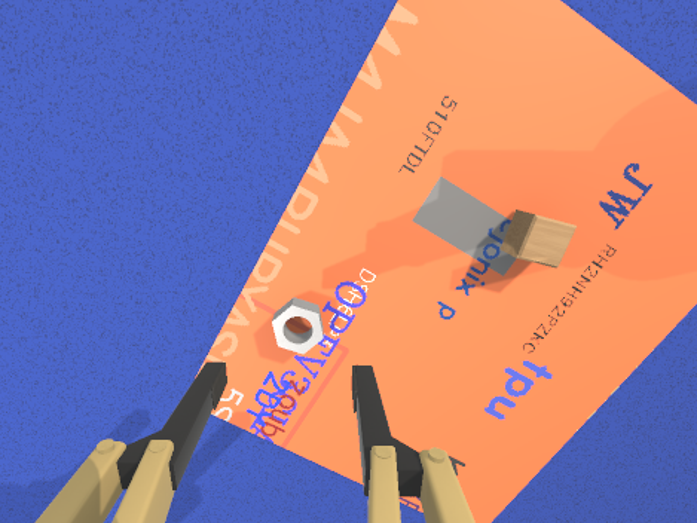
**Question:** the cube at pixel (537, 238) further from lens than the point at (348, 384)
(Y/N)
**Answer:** N

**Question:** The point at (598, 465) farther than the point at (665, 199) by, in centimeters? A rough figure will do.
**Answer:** 4

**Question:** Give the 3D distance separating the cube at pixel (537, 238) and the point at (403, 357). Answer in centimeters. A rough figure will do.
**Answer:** 10

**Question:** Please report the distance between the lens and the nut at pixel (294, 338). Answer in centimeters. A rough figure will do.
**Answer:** 22

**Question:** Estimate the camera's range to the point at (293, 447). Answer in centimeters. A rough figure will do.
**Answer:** 25

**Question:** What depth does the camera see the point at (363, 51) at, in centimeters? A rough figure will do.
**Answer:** 20

